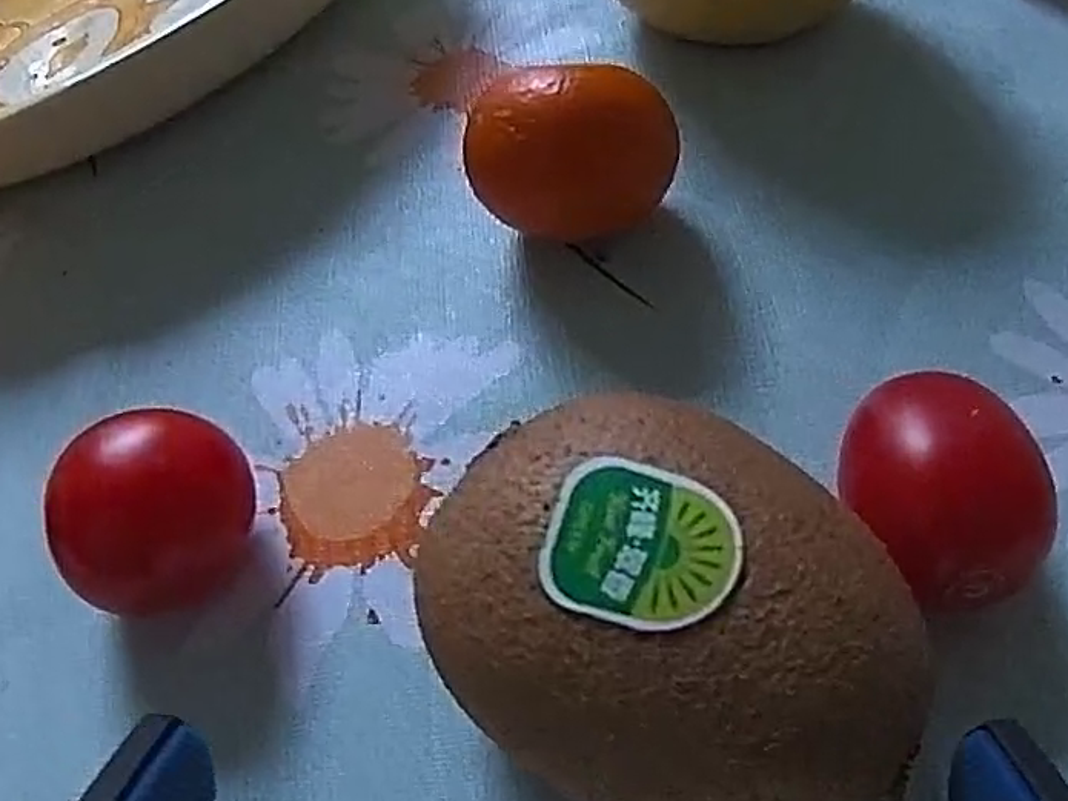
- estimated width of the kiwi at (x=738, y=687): 6.1 cm
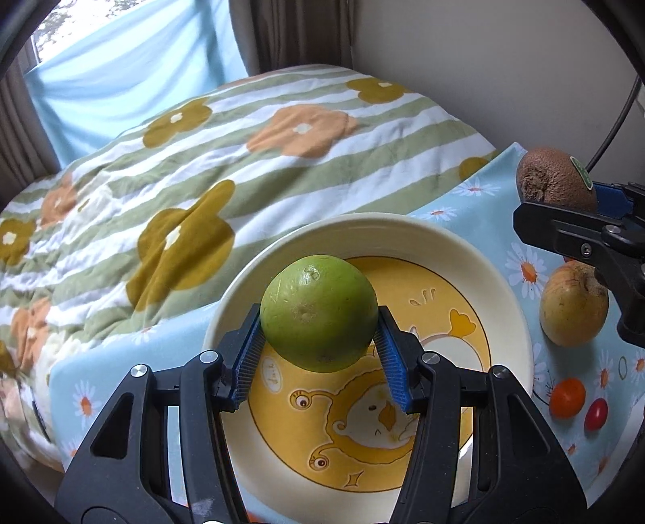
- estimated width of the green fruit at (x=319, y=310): 5.0 cm
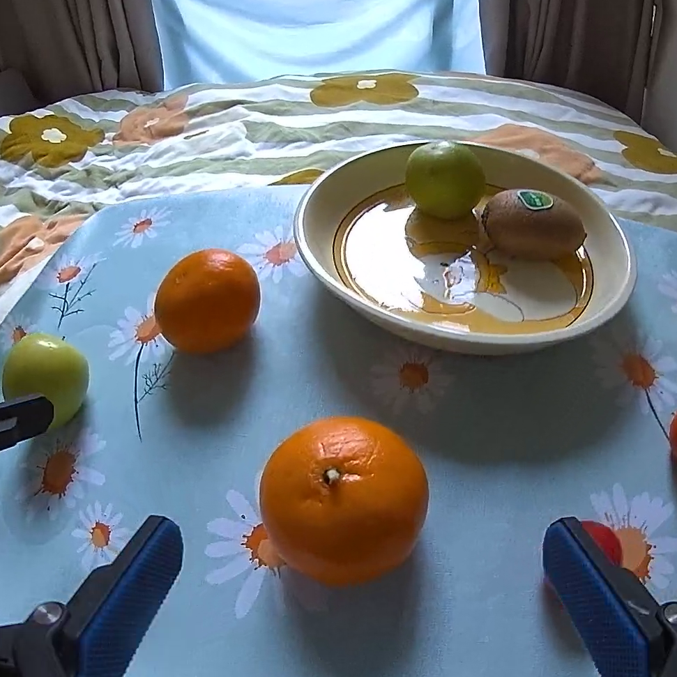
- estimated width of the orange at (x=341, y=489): 5.6 cm
